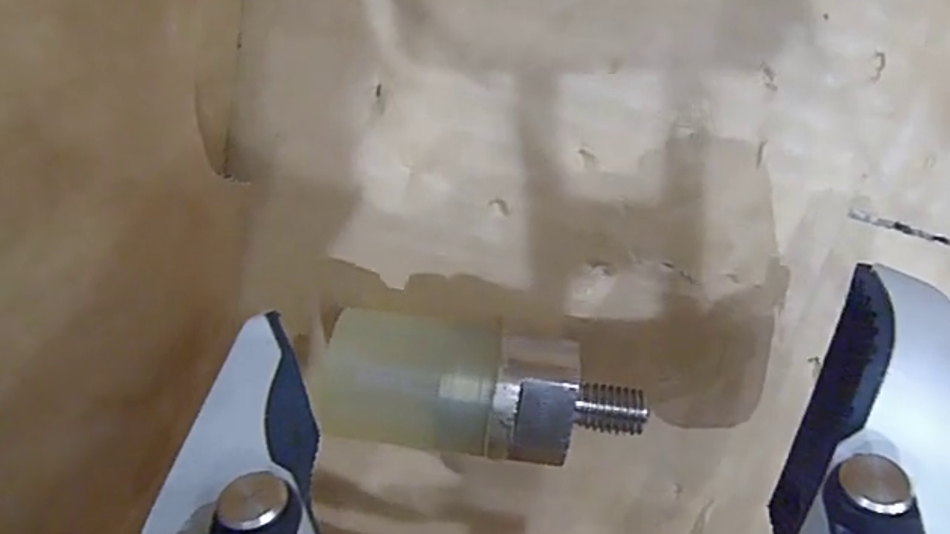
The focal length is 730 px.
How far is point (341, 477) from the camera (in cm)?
16.9
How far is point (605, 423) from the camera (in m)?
0.142
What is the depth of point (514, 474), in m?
0.166
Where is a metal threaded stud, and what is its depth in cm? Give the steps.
Position in the image: (474, 389)
Endpoints: (473, 456), (491, 328)
Size in the image = √((491 - 473)² + (456 - 328)²) = 129 px
Physical size ≈ 2.5 cm
Distance = focal length × physical size / size in the image = 730 × 2.5 / 129 = 14.1 cm
